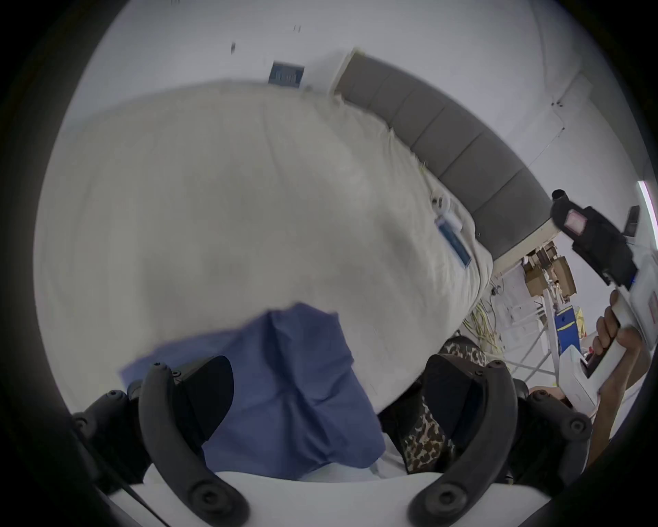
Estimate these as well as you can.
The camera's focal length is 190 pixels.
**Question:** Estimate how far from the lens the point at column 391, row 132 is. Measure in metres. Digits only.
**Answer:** 0.622

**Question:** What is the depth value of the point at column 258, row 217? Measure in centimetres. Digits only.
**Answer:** 25.9

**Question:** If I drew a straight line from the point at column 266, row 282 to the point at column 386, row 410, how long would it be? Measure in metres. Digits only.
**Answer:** 0.341

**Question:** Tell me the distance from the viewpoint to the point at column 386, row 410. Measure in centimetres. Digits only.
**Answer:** 30.6

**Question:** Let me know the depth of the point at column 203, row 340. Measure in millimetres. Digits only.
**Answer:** 159

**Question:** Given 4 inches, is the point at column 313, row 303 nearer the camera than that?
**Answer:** No.

